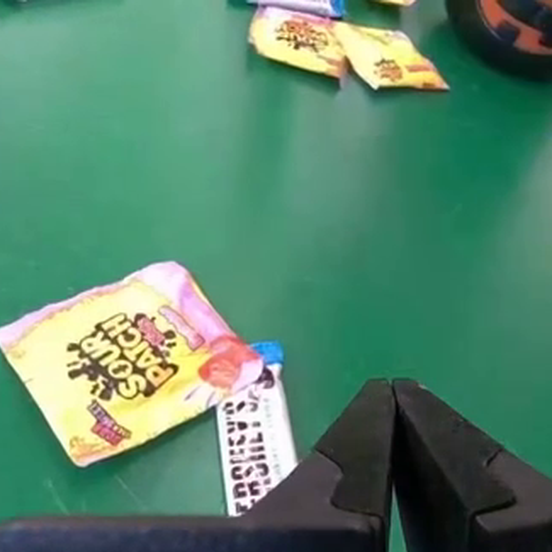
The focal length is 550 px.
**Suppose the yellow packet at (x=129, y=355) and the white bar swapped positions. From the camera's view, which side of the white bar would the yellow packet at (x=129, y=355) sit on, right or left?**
Right.

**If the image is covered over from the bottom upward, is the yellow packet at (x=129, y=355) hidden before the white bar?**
No.

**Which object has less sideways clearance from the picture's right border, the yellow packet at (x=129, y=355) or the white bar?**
The white bar.

